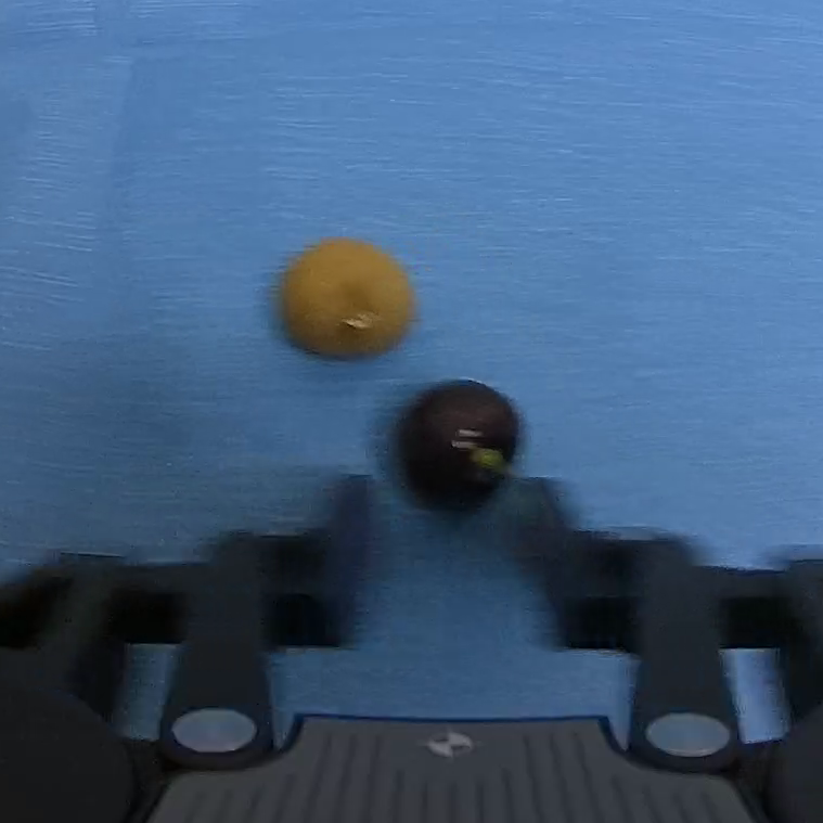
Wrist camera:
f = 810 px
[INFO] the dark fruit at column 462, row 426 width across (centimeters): 2.4
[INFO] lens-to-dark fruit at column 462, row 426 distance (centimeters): 15.7
